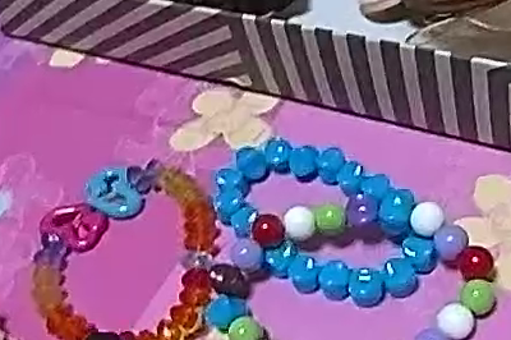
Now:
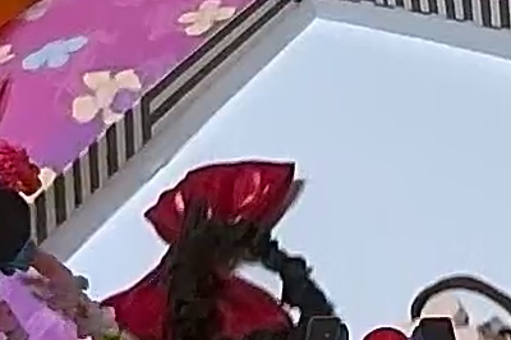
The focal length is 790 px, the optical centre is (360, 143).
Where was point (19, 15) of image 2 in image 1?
out of view
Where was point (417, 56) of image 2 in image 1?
out of view
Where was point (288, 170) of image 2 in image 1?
out of view
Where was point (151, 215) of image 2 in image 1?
out of view
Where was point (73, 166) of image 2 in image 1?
out of view
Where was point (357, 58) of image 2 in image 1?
out of view
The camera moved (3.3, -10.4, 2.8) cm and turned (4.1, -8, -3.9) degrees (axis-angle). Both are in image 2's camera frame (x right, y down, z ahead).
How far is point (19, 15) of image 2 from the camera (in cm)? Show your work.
Match in image 1: out of view, so can't triangulate
Depth ≈ 55.2 cm
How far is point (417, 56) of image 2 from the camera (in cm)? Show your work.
Match in image 1: out of view, so can't triangulate
Depth ≈ 40.1 cm
